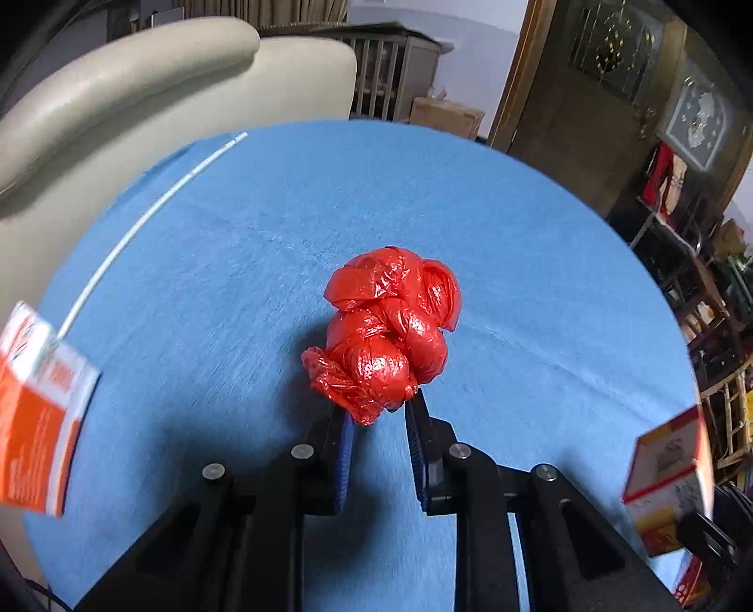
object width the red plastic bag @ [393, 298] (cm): 4.5
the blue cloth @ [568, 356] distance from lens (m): 0.216
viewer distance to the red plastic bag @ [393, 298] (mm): 101
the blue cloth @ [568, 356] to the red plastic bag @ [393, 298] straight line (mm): 206
